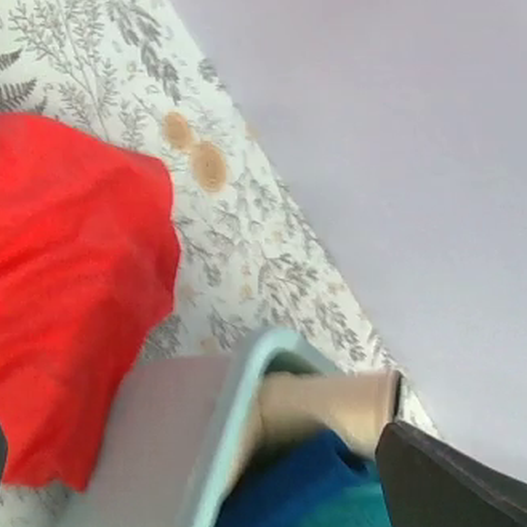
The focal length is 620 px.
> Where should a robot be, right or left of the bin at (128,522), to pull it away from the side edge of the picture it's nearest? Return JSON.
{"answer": "right"}
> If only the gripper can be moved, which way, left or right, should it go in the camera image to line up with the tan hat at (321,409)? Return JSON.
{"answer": "right"}
